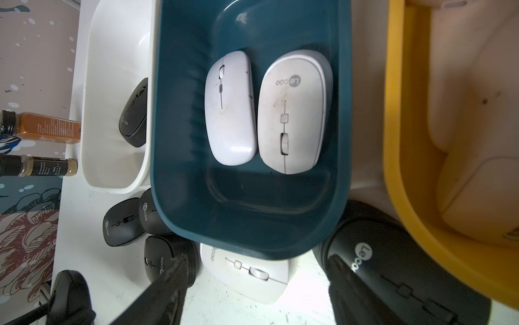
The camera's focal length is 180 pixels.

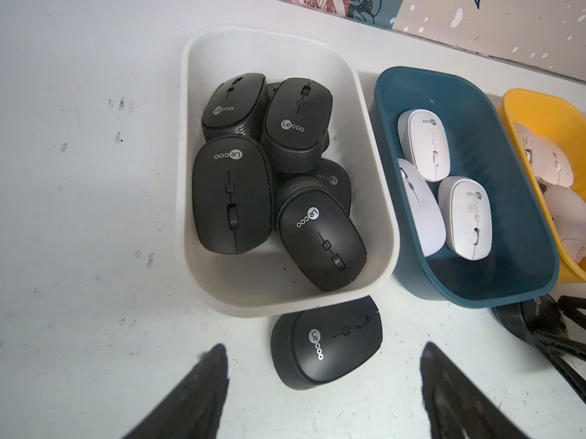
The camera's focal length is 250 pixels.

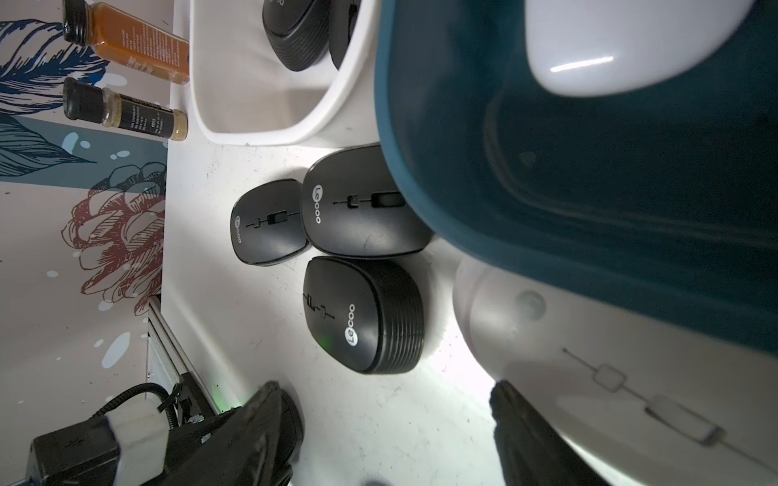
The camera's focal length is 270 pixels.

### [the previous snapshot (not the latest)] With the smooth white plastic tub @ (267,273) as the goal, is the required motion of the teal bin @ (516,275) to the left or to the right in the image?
left

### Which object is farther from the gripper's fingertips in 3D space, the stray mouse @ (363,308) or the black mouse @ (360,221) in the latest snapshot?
the black mouse

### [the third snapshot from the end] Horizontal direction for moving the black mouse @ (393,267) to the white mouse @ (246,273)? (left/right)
left

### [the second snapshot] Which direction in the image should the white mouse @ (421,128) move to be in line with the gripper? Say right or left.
left

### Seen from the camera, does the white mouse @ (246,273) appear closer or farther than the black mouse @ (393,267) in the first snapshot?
farther

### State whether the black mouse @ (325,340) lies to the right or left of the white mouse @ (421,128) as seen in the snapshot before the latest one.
left

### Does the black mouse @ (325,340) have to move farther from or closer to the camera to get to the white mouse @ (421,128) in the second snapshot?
farther

